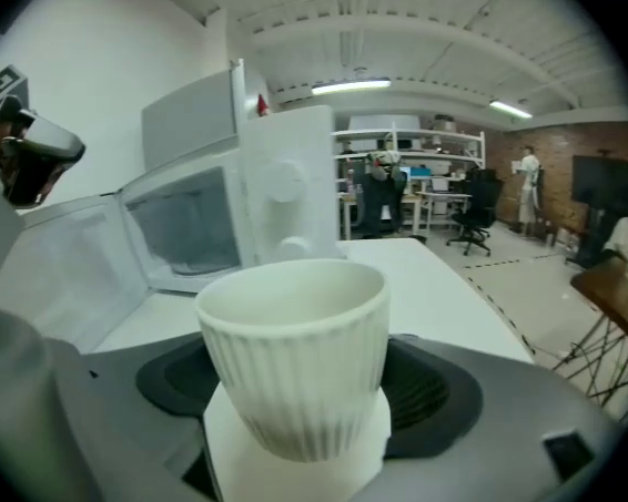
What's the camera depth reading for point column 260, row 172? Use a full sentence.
From the lens, point column 260, row 172 is about 161 millimeters away.
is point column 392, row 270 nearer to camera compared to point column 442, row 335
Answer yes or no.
No
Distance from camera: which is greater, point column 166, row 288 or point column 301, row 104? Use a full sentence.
Of the pair point column 166, row 288 and point column 301, row 104, the one farther out is point column 301, row 104.
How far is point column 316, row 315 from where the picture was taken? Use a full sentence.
Looking through the camera, point column 316, row 315 is about 94 millimeters away.
